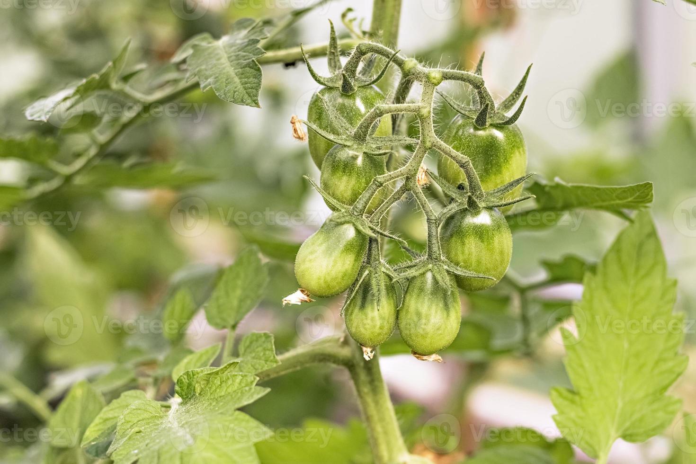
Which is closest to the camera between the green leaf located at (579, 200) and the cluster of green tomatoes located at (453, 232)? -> cluster of green tomatoes
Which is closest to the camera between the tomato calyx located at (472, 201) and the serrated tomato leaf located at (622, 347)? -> tomato calyx
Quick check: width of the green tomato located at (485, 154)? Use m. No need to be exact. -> 0.03
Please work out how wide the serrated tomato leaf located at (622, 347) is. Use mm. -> 54
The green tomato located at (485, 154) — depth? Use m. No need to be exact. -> 0.35
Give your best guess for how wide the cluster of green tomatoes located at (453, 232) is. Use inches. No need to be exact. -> 4
